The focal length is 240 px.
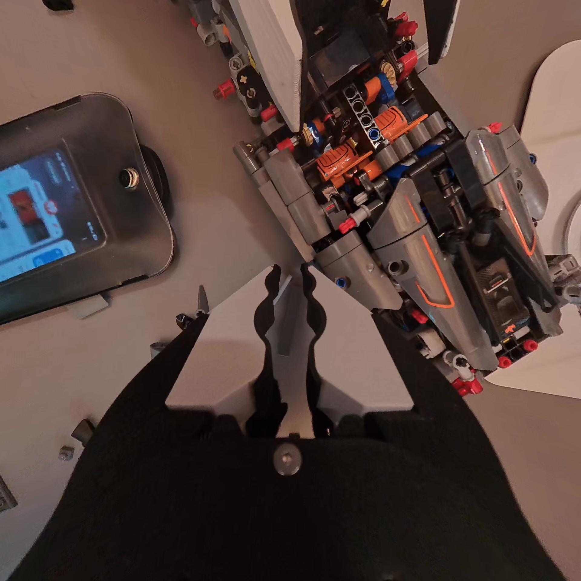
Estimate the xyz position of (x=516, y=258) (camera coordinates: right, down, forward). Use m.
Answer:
(0.100, -0.014, 0.108)

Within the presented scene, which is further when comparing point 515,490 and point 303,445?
point 515,490

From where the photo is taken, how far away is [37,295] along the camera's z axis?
0.509 ft

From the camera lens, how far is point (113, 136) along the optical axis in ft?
0.464

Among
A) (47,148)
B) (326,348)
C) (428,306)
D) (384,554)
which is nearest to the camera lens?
(384,554)

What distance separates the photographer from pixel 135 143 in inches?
5.52

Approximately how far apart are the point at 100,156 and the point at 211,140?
0.214 ft

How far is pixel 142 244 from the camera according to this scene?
0.150 m

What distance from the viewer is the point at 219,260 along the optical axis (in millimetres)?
168

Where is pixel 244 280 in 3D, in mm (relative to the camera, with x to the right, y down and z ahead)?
(-32, -7, 169)

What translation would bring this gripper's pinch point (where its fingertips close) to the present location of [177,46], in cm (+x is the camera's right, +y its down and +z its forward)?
(-7.2, -13.9, 0.1)

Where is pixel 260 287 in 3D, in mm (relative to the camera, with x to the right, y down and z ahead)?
(-14, -1, 109)

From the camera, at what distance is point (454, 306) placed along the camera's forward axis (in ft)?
0.382

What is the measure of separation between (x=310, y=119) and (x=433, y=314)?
0.121m

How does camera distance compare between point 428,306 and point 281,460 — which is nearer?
point 281,460

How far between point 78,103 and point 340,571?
230mm

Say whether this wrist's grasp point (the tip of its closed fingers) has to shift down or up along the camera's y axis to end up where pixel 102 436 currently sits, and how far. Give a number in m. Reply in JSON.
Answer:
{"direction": "down", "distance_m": 0.049}

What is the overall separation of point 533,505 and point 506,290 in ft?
0.651

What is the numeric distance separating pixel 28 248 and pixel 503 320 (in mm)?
267

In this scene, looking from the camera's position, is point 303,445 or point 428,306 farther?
point 428,306

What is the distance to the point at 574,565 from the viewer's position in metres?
0.191

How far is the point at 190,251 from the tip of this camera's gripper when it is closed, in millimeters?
71

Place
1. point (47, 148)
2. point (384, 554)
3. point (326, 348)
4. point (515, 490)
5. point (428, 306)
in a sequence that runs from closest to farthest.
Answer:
point (384, 554) → point (326, 348) → point (428, 306) → point (47, 148) → point (515, 490)

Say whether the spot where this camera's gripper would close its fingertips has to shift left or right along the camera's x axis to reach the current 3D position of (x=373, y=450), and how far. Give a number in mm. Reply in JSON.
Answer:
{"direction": "right", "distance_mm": 17}

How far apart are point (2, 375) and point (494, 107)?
382mm

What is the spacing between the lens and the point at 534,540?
43 mm

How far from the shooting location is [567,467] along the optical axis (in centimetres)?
18.3
